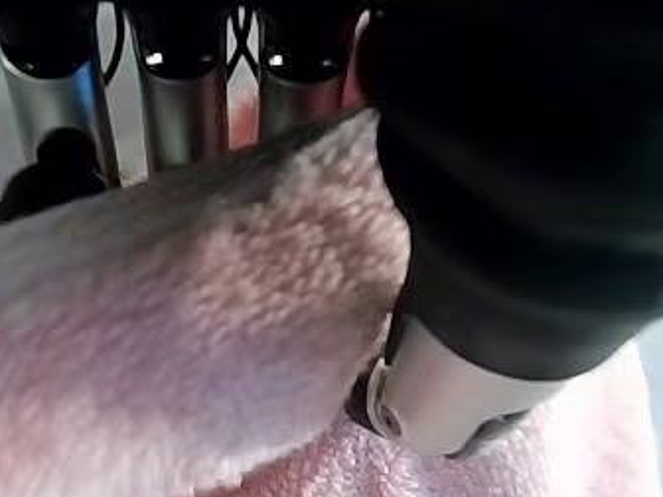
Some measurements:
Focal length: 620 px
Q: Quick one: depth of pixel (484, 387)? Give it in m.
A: approx. 0.09 m
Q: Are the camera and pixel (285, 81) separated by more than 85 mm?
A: yes
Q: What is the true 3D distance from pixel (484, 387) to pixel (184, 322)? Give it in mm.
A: approx. 73 mm
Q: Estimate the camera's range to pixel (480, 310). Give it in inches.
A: approx. 3 in
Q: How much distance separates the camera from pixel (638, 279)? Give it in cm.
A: approx. 7 cm
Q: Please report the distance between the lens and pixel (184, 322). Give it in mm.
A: approx. 140 mm
